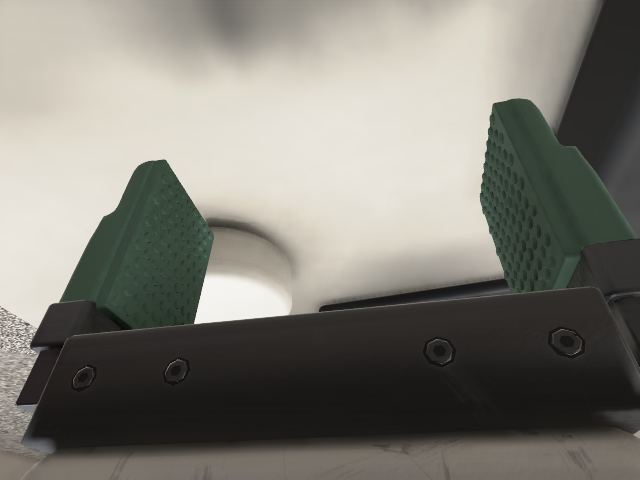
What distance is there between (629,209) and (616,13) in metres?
0.092

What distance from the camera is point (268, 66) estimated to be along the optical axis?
18.0cm

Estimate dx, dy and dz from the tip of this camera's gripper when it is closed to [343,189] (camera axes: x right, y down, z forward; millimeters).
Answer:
(11, -11, 114)

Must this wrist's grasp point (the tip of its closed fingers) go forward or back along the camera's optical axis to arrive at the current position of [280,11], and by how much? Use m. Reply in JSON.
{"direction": "forward", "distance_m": 0.033}

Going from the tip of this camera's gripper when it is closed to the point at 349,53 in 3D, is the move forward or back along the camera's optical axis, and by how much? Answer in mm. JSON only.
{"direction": "forward", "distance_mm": 48}

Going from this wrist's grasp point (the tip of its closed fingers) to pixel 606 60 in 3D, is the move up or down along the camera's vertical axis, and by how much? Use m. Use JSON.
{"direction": "up", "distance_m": 0.055}

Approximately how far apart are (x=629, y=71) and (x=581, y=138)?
0.041 meters

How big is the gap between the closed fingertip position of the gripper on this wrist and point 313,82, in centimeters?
7.9

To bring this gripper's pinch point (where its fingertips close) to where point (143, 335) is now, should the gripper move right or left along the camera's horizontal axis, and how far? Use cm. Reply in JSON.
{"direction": "left", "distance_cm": 3.6}

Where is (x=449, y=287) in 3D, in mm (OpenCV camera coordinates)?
(108, 40, 338)

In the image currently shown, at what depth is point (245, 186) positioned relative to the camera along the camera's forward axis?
0.236 m

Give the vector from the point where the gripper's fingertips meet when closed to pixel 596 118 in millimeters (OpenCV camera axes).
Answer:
(119, -34, 49)

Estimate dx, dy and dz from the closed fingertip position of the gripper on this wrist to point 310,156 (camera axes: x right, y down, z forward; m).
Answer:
(-0.008, -0.027, 0.092)

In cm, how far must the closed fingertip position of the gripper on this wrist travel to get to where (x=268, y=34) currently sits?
8.2

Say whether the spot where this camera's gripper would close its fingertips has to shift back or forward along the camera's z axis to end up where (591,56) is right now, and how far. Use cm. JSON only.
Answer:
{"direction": "forward", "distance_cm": 4.5}

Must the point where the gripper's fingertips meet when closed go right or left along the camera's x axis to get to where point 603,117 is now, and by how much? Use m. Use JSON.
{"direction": "right", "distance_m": 0.119}

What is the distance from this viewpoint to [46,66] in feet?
0.567

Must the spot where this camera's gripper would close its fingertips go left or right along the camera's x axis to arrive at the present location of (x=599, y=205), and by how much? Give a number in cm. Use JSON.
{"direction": "right", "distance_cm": 5.2}

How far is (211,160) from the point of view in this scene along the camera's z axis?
0.718ft

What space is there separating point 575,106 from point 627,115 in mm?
35
